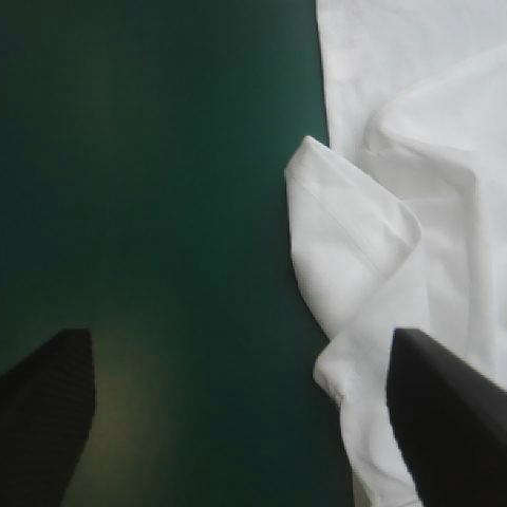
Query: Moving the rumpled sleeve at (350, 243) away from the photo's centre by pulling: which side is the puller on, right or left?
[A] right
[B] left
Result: A
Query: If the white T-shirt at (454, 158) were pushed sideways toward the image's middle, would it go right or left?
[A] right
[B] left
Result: B
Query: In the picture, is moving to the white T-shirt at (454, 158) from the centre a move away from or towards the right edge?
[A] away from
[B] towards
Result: B
